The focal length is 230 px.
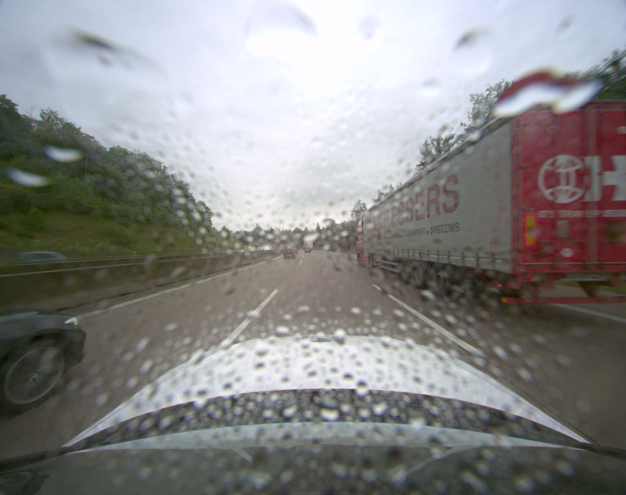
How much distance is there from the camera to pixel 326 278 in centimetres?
1145

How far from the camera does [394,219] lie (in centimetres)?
1029

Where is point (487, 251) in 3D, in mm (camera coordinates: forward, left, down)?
(4636, -3360, 97)

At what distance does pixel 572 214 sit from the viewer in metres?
3.40

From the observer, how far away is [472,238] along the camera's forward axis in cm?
524

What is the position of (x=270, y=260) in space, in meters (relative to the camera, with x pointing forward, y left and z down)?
(28.64, 5.71, 1.73)

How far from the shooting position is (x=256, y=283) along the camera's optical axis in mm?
10050

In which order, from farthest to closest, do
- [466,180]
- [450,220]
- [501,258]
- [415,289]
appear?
[415,289], [450,220], [466,180], [501,258]

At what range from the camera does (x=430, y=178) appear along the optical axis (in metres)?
7.19

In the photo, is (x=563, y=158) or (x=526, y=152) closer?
(x=563, y=158)

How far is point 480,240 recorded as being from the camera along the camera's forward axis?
496cm

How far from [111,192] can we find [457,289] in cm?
8441

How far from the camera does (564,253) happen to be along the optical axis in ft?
11.2

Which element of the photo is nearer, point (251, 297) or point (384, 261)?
point (251, 297)

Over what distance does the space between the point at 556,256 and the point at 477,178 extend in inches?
89.3

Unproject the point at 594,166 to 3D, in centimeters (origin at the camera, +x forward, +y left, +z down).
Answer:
(339, -401, -113)

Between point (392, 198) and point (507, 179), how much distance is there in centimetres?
710

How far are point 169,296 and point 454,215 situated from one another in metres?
8.86

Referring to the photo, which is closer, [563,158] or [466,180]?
[563,158]

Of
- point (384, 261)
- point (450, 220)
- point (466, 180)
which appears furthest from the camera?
point (384, 261)

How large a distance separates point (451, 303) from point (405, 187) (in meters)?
4.83

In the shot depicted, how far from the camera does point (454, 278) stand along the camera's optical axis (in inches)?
240

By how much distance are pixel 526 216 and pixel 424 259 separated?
399cm
